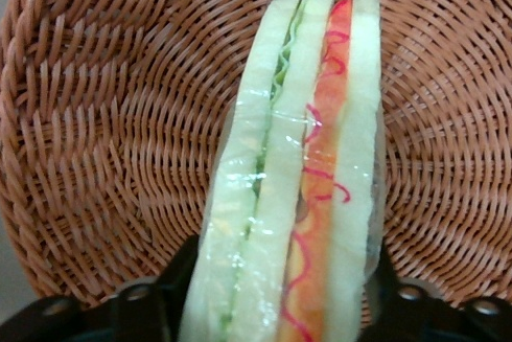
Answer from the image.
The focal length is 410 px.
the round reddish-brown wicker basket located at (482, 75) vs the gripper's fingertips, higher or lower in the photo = higher
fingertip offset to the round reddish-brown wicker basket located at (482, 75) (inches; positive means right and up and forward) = [4, 3, 2]
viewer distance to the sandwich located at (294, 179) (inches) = 5
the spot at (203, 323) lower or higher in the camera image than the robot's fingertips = lower
